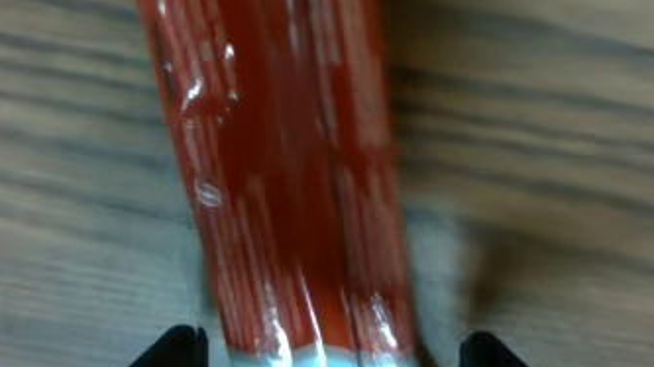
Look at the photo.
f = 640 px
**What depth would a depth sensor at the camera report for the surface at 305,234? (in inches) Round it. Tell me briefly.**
I'd estimate 3 inches.

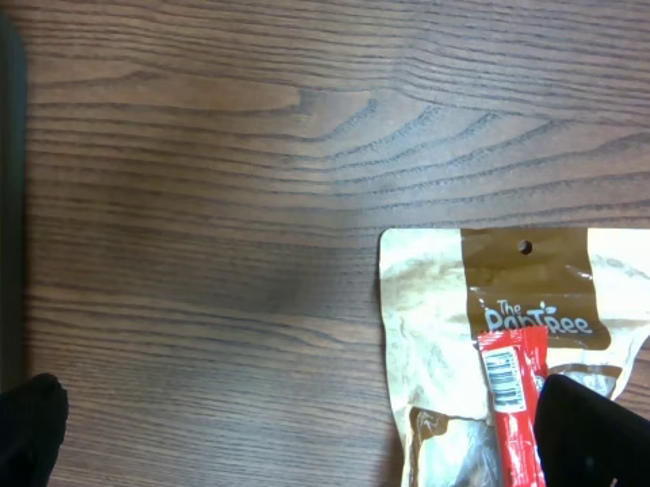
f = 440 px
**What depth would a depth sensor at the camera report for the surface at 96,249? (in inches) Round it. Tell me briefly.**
I'd estimate 9 inches.

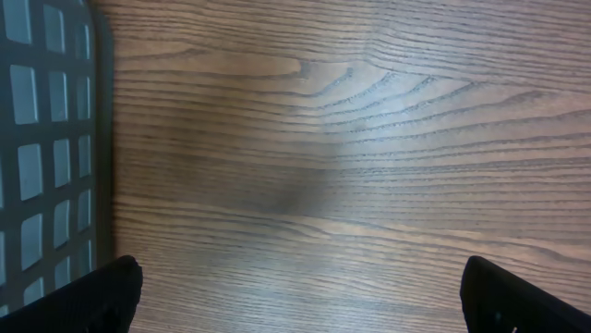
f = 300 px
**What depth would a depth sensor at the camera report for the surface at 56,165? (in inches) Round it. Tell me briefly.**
I'd estimate 6 inches.

